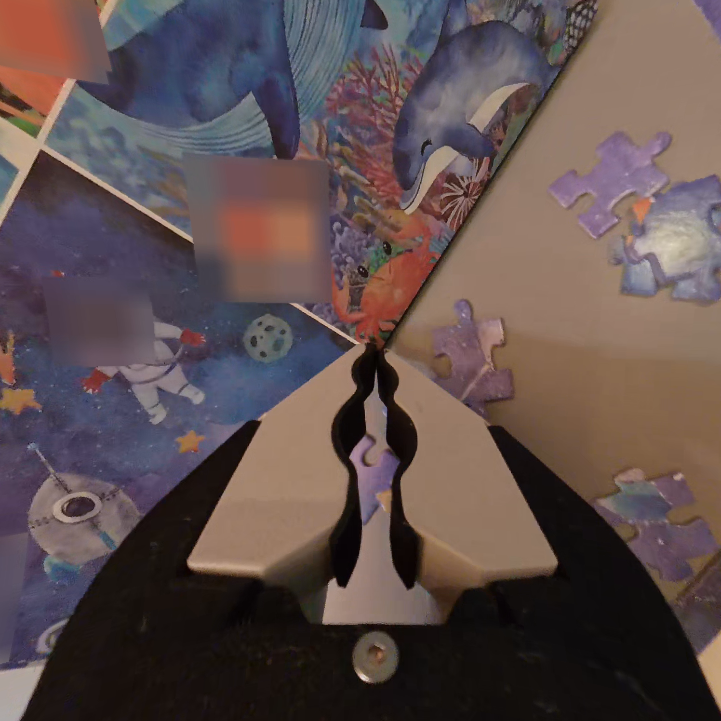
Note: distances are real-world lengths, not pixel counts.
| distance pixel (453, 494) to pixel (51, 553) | 13.6 centimeters |
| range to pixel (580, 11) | 14.6 centimeters |
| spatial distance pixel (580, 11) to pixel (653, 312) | 11.1 centimeters |
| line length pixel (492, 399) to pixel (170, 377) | 11.2 centimeters |
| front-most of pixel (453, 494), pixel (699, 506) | pixel (453, 494) |
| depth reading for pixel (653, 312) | 13.2 centimeters |
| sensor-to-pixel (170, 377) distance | 12.7 centimeters |
